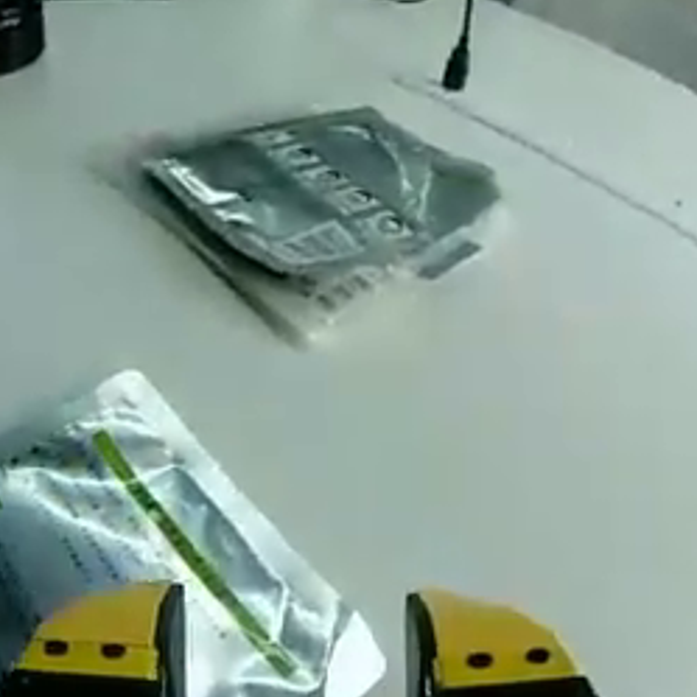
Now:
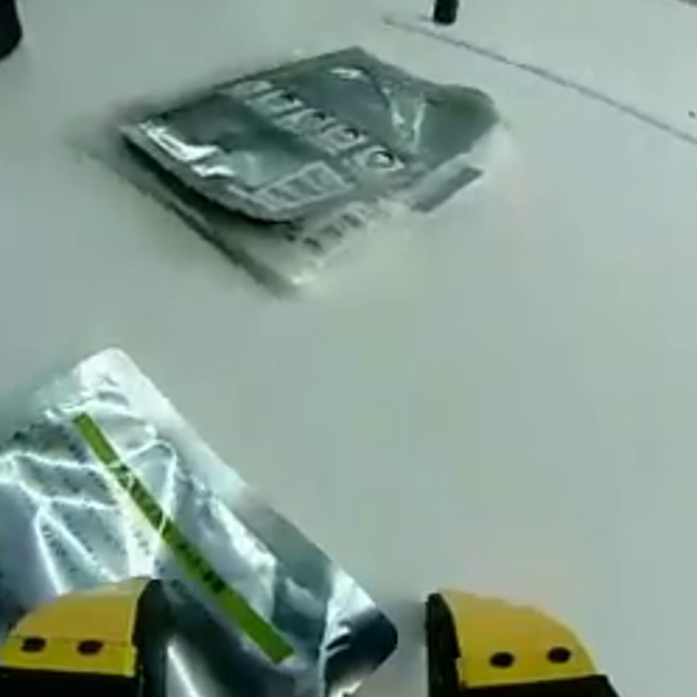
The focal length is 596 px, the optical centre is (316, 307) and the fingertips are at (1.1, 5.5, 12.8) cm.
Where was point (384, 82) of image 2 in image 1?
[392, 145]
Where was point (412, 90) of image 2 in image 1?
[421, 158]
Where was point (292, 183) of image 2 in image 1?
[307, 239]
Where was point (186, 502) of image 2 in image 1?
[201, 521]
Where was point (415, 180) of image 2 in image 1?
[421, 249]
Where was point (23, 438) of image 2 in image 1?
[41, 452]
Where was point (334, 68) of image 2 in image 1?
[347, 126]
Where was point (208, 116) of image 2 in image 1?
[230, 161]
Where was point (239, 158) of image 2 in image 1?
[258, 207]
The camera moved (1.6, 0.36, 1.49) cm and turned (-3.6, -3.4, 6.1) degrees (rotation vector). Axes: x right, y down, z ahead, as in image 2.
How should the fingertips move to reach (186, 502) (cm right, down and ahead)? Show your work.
In image 1: (201, 521)
Lens distortion: noticeable, but triangulation still works here
Without the rotation = (201, 521) rotated by (3.6, 3.4, -6.1) degrees = (260, 487)
Disparity in x = 260 - 186 = 74 px
Pixels from centre = 260 - 316 = -56 px
Depth = (focal length × move right - pixels from centre × move ahead) / disparity = (596 × 1.6 - (-56) × 1.49) / 74 = (953.6 - (-83.44)) / 74 = 1037.04 / 74 = 14.0 cm
Right of the camera ≈ -3.3 cm
Down from the camera ≈ 4.9 cm
Offset = (right, down, depth) - fingertips = (-3.3, 4.9, 14.0) - (1.1, 5.5, 12.8) = (-4.4, -0.6, 1.2) cm
Between the fingers? maybe
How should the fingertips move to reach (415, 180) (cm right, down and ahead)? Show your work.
In image 1: (421, 249)
Lens distortion: small
Without the rotation = (421, 249) rotated by (3.6, 3.4, -6.1) degrees = (450, 197)
Disparity in x = 450 - 415 = 35 px
Pixels from centre = 450 - 316 = 134 px
Depth = (focal length × move right - pixels from centre × move ahead) / disparity = (596 × 1.6 - 134 × 1.49) / 35 = (953.6 - 199.66) / 35 = 753.94 / 35 = 21.5 cm
Right of the camera ≈ 3.7 cm
Down from the camera ≈ -4.7 cm
Offset = (right, down, depth) - fingertips = (3.7, -4.7, 21.5) - (1.1, 5.5, 12.8) = (2.6, -10.2, 8.7) cm
Between the fingers? no
